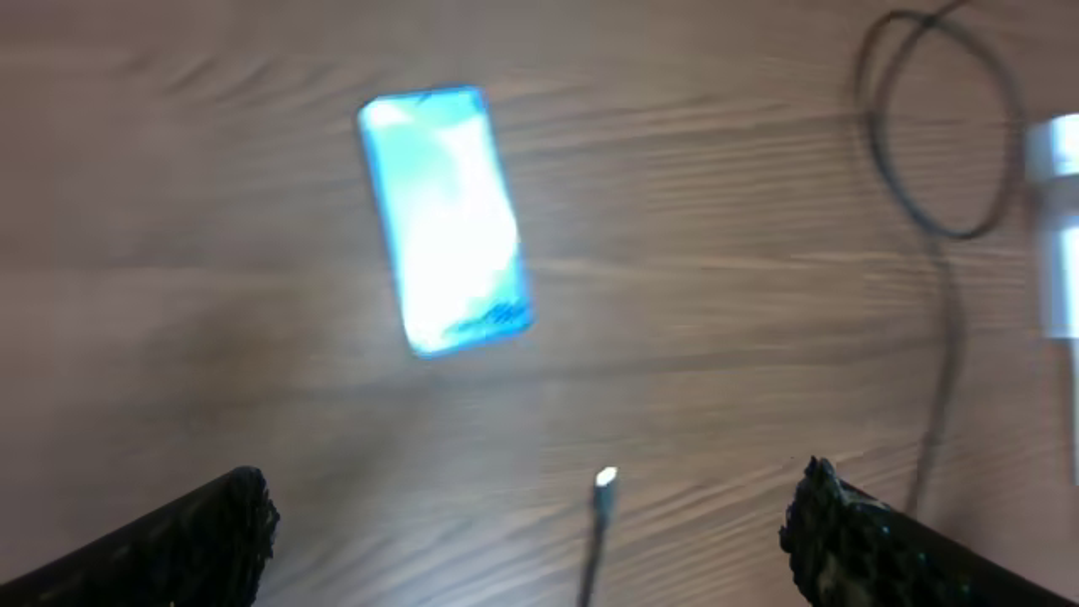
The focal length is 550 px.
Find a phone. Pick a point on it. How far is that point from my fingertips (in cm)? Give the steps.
Where the fingertips would meet: pixel (535, 498), depth: about 9.5 cm
Phone: pixel (425, 127), depth: about 33.4 cm
Ahead = object depth - fingertip depth = 33.4 - 9.5 = 23.9 cm
Right of the fingertips: about -7.0 cm
Down from the fingertips: about -14.2 cm
Total distance = sqrt(ahead^2 + right^2 + down^2) = sqrt(23.9^2 + (-7.0)^2 + (-14.2)^2) = 28.7 cm
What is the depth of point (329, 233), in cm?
32.4
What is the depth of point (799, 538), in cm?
9.7
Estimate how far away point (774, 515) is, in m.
0.419
